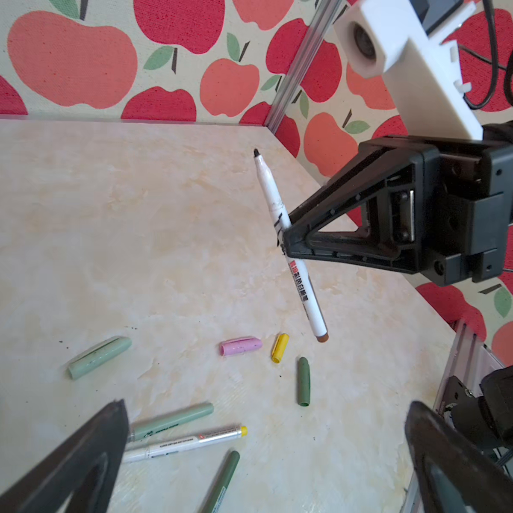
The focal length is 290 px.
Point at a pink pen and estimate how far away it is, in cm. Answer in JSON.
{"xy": [235, 346], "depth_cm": 36.1}
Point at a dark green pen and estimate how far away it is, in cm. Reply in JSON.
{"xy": [221, 483], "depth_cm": 27.2}
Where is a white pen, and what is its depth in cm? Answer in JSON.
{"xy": [278, 210], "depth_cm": 16.6}
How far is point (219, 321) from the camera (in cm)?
38.5
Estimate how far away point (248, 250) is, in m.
0.494
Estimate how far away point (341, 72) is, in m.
0.741
